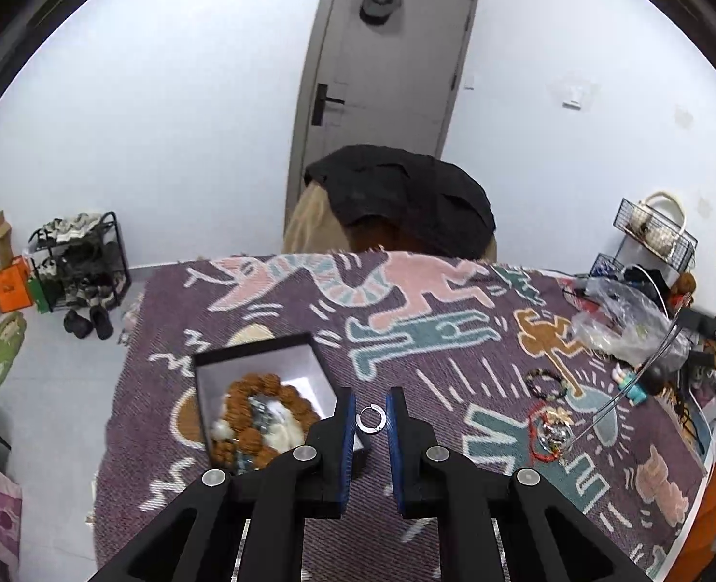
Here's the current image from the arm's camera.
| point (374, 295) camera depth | 42.0cm |
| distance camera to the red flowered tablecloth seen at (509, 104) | Not visible |
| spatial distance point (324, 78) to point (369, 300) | 140.3cm |
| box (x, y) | (265, 365) |
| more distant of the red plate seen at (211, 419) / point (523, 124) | No red plate visible |
